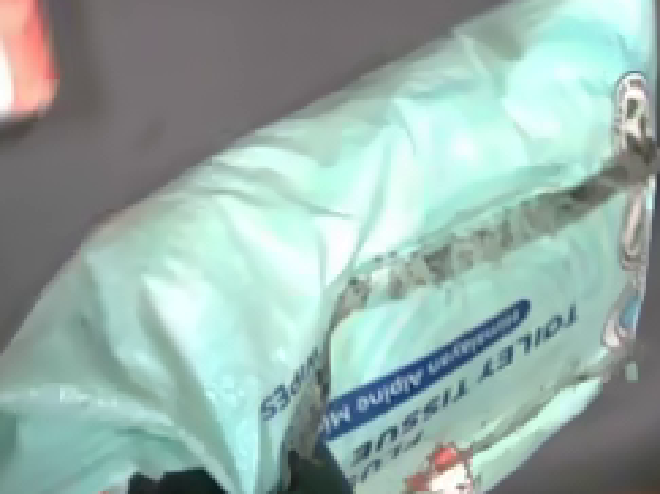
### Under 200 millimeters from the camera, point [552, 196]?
Yes.

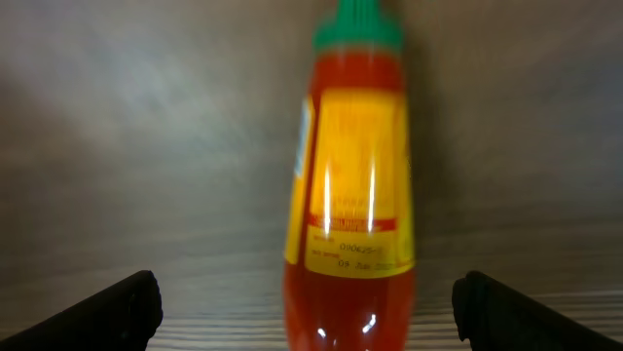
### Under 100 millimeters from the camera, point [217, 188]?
No.

